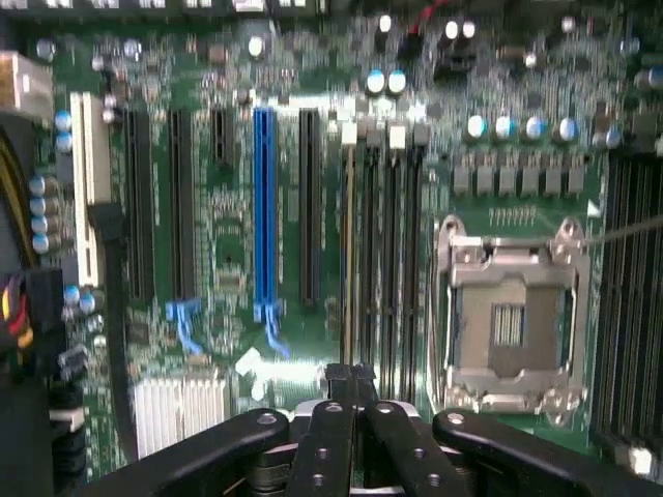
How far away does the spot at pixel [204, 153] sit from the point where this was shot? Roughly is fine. The camera sees the spot at pixel [204, 153] at a depth of 20 cm.
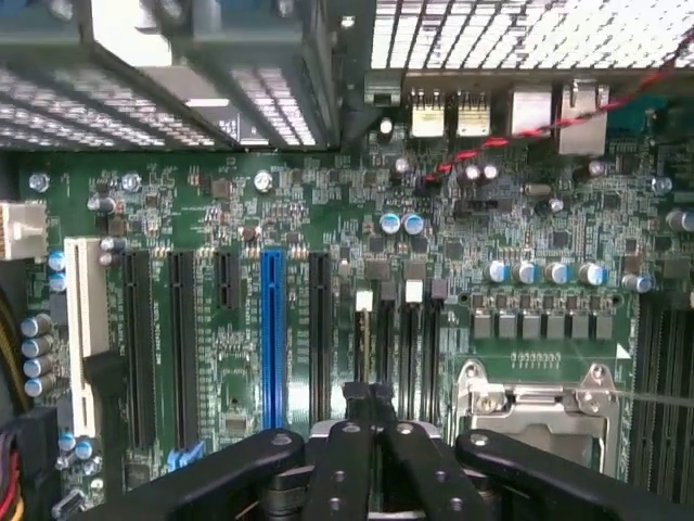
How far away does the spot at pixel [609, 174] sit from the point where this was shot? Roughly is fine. The camera sees the spot at pixel [609, 174] at a depth of 18 cm.
